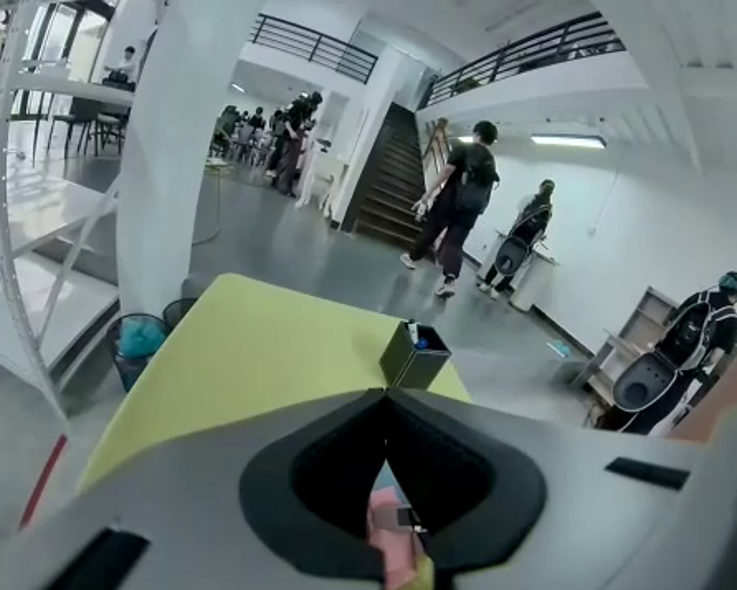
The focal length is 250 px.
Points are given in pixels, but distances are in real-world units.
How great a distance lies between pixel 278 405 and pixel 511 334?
221.8cm

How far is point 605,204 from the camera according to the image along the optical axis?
2.130 meters

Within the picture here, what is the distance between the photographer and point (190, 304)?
98.7 centimetres

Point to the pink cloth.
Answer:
(392, 524)

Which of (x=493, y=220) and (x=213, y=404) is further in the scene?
(x=493, y=220)

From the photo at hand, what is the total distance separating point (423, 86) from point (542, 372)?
594.9cm

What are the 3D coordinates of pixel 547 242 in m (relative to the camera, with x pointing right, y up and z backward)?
(2.402, 0.667, -2.843)

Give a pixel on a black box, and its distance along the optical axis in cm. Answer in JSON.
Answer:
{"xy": [417, 357], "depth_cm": 44.3}

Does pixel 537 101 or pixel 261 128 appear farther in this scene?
pixel 261 128

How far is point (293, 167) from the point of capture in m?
3.051

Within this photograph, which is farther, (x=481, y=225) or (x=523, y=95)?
(x=481, y=225)

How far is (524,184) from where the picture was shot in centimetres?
321.2

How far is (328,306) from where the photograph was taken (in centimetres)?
64.7

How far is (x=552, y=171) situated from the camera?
2.774 meters

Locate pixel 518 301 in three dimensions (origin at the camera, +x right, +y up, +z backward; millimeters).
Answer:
(1854, -114, -2828)

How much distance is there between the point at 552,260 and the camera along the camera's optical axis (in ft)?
8.342

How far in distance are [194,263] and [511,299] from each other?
127.86 inches

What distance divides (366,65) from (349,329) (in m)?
6.132

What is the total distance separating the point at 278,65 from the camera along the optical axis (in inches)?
153.09
